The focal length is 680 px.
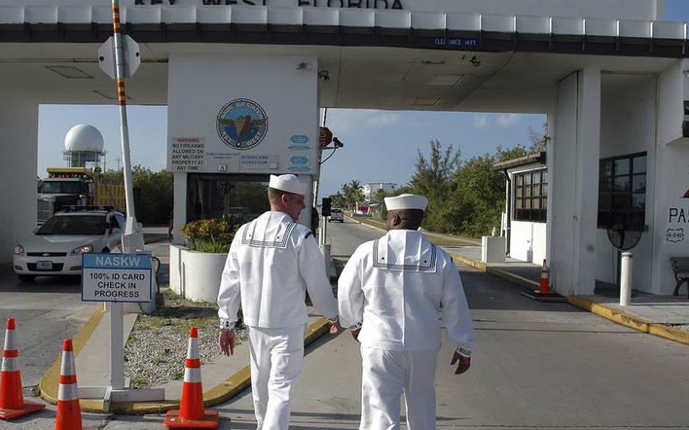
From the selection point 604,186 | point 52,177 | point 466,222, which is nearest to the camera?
point 604,186

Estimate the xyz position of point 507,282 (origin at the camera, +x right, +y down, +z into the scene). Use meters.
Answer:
(4.05, 1.69, 17.10)

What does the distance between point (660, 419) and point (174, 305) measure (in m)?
7.30

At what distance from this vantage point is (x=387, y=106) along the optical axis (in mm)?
19427

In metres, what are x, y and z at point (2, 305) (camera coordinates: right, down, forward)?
(-5.79, 1.54, 11.34)

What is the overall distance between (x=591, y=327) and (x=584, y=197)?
3.55 m

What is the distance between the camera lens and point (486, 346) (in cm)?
890

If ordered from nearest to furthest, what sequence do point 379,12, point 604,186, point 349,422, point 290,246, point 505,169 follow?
point 290,246 → point 349,422 → point 379,12 → point 604,186 → point 505,169

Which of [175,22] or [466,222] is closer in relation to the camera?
[175,22]

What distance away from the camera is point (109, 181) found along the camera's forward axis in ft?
102

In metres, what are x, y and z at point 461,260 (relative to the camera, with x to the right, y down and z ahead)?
(3.99, 1.54, 23.37)

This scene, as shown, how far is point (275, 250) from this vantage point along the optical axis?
4.39m

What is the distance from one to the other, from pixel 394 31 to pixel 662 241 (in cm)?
670

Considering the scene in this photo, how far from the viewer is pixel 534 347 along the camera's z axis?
8.92 metres

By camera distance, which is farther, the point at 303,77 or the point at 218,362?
the point at 303,77

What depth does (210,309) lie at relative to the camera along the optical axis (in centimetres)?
1048

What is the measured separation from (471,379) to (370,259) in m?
3.47

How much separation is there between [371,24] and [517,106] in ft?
25.8

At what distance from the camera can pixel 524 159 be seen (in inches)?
801

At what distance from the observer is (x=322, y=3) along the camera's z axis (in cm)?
1384

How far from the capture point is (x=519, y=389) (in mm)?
6789

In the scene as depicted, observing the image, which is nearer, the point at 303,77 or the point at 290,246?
the point at 290,246

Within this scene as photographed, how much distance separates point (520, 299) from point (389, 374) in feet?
34.1
